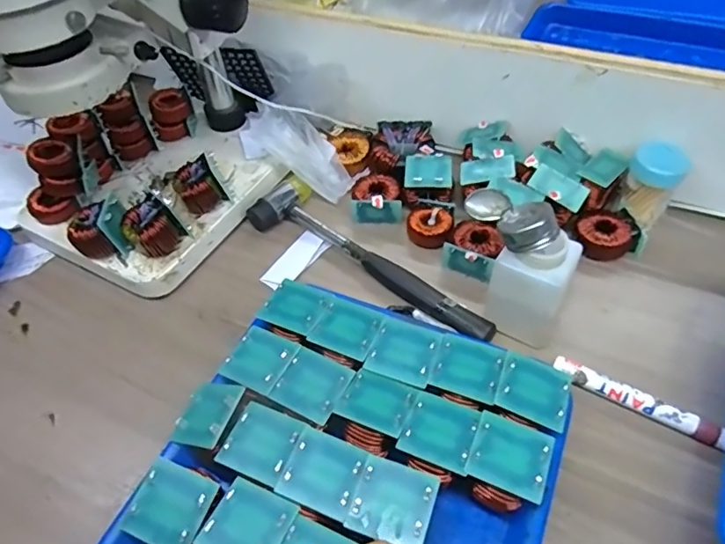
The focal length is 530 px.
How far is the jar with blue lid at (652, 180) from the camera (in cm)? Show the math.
Opposite edges: (673, 144), (628, 214)
Real span: about 7.7 cm
Span in pixels = sqrt((673 - 628)^2 + (214 - 144)^2) = 83 px
Depth = focal length * real span / span in pixels = 530 * 7.7 / 83 = 49.2 cm
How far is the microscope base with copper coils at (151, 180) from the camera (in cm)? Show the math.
Opposite edges: (176, 77), (31, 241)
Real span: about 22.1 cm
Span in pixels = sqrt((176 - 31)^2 + (241 - 77)^2) = 219 px
Depth = focal length * real span / span in pixels = 530 * 22.1 / 219 = 53.5 cm
